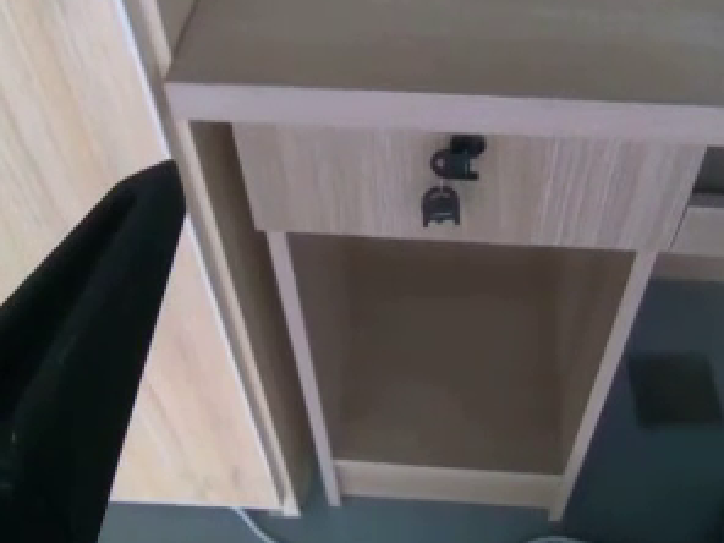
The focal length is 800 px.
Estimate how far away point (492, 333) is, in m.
1.02
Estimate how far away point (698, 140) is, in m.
0.46
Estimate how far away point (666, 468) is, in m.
1.02
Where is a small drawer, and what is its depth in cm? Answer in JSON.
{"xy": [566, 192], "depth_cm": 52.2}
